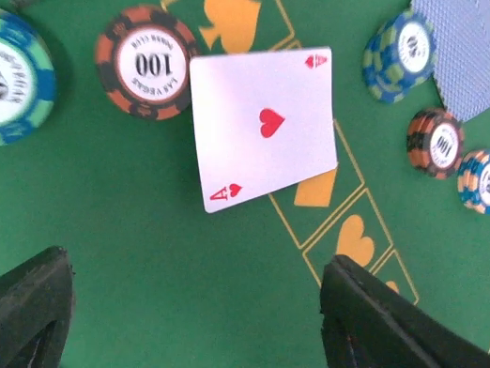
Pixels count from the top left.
<question>In the image from the wrist camera, what shift lines the gripper up on the face-up ace card near 262,104? Use millimetres. Answer in a sentence.</question>
<answer>The horizontal and vertical correction to target the face-up ace card near 262,104 is 27 mm to the right and 16 mm up.</answer>
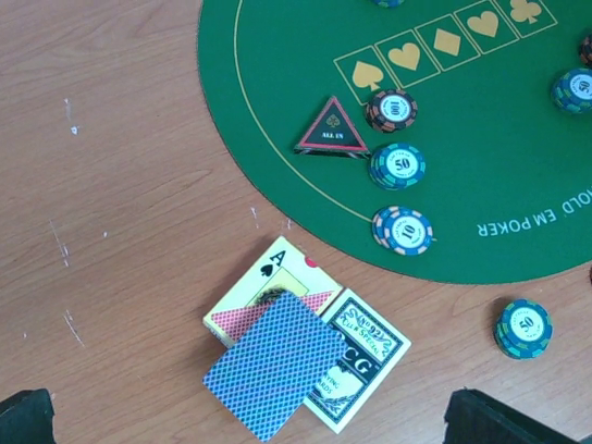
<question>In the image from the wrist camera, what shift lines the gripper up on the triangle marker near 331,136? Use millimetres. Answer in a sentence.</question>
<answer>The horizontal and vertical correction to target the triangle marker near 331,136 is 72 mm to the right and 15 mm up.</answer>
